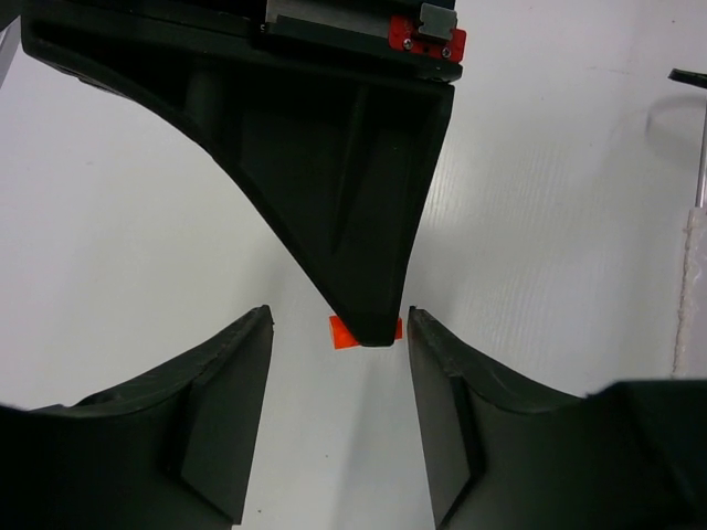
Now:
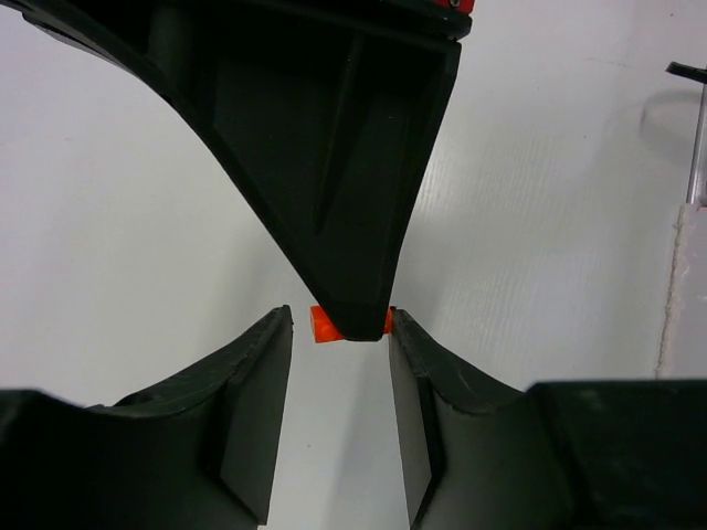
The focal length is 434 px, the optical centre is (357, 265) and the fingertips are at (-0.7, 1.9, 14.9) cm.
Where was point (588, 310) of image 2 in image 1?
[600, 316]
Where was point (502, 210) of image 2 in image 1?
[510, 219]
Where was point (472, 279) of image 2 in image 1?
[483, 288]
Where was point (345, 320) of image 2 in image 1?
[360, 329]
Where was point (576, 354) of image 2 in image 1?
[589, 359]
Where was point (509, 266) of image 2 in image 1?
[519, 274]
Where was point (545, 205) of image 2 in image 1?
[553, 213]
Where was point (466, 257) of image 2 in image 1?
[477, 266]
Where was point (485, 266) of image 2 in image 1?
[495, 275]
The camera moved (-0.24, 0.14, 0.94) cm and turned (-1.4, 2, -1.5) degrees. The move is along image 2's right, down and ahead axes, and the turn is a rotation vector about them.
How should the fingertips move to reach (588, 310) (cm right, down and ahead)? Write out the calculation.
In image 1: (600, 316)
Lens distortion: small
Without the rotation = (600, 316) rotated by (1.4, -2, 1.5) degrees = (579, 310)
Disparity in x = 579 - 588 = -9 px, too small to triangulate
Estimated depth: about 33.5 cm
Right of the camera: about 18.0 cm
Down from the camera: about 3.5 cm
Offset = (right, down, depth) - fingertips = (18.0, 3.5, 33.5) - (-0.7, 1.9, 14.9) = (18.7, 1.6, 18.6) cm
Would closing now pinch that exact spot? no
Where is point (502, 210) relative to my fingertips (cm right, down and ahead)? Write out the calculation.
In image 1: (510, 219)
Lens distortion: small
Without the rotation = (510, 219) rotated by (1.4, -2, 1.5) degrees = (495, 213)
Disparity in x = 495 - 502 = -7 px, too small to triangulate
Estimated depth: about 35.7 cm
Right of the camera = (x - centre x) * depth / focal length = (502 - 357) * 35.7 / 434 = 11.9 cm
Down from the camera = (y - centre y) * depth / focal length = (210 - 265) * 35.7 / 434 = -4.5 cm
Offset = (right, down, depth) - fingertips = (11.9, -4.5, 35.7) - (-0.7, 1.9, 14.9) = (12.6, -6.4, 20.8) cm
Would closing now pinch that exact spot? no
